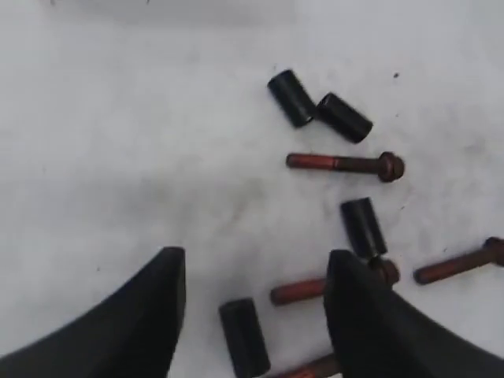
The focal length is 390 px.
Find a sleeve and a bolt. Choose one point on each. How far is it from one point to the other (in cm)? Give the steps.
Sleeve: at (244, 338), depth ≈ 18.7 cm
Bolt: at (346, 165), depth ≈ 23.7 cm
Gap in the image plane ≈ 10.4 cm
Depth gap = 23.7 − 18.7 = 5.0 cm
Total distance = √(gap in the image plane² + depth gap²) = √(10.4² + 5.0²) = 11.5 cm
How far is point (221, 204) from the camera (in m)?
0.215
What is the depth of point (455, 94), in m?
0.295
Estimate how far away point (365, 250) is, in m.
0.223
